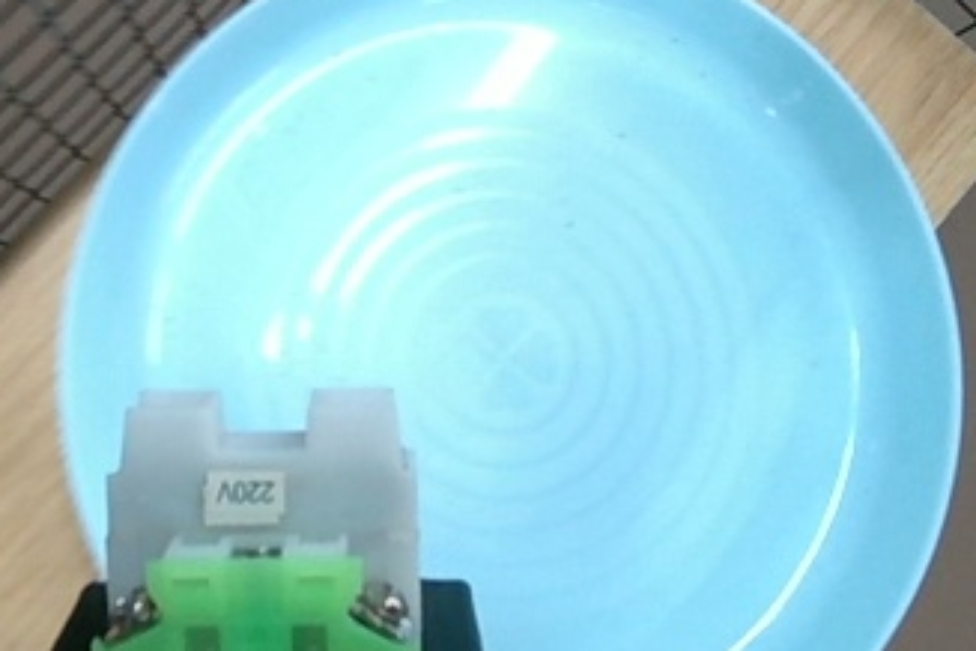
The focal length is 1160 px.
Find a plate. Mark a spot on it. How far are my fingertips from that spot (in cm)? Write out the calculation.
Where the fingertips would meet: at (276, 647), depth ≈ 16.4 cm
Plate: at (523, 180), depth ≈ 26.2 cm
Forward = object depth - fingertip depth = 26.2 - 16.4 = 9.8 cm
Right of the fingertips ≈ 5.0 cm
Down from the fingertips ≈ -6.9 cm
Distance = √(forward² + right² + down²) = √(9.8² + 5.0² + (-6.9)²) = 13.0 cm
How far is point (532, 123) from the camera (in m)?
0.263
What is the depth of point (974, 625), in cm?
41.7
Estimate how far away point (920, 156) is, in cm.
26.8
